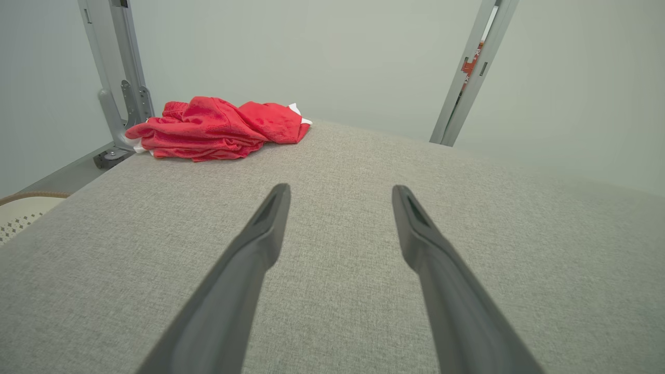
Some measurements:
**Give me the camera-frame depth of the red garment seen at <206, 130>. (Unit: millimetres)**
292 mm

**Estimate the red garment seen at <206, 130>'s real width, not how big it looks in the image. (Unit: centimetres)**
7.6 cm

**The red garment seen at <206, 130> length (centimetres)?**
24.5 cm

